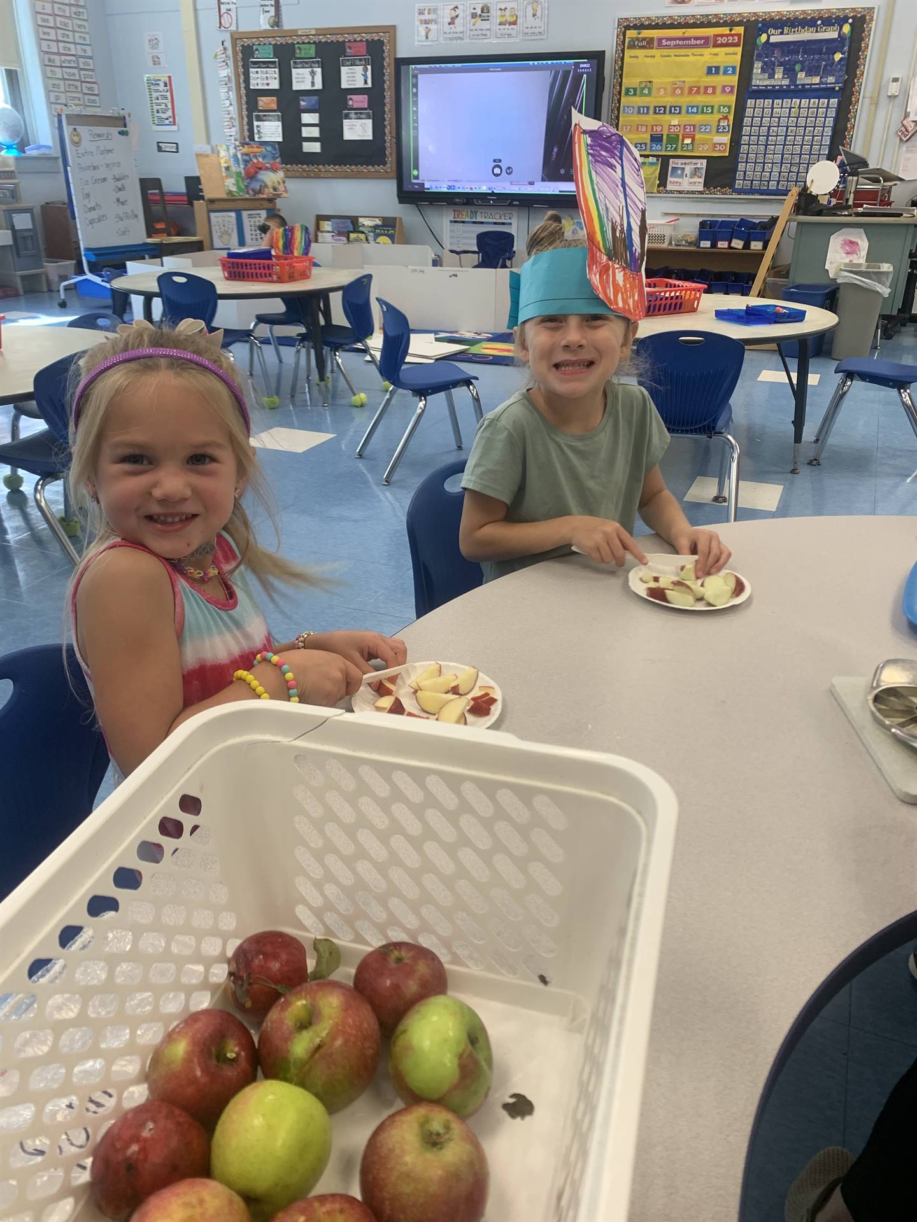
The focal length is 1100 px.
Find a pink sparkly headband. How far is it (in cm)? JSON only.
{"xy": [159, 353], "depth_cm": 101.6}
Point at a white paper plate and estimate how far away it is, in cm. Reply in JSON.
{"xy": [411, 695], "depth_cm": 102.0}
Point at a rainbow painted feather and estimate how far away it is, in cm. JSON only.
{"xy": [611, 214], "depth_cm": 133.1}
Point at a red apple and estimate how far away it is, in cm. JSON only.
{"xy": [321, 1041], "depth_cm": 67.2}
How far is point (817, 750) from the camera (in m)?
0.98
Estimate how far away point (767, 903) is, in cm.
82.1
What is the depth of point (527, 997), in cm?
75.8
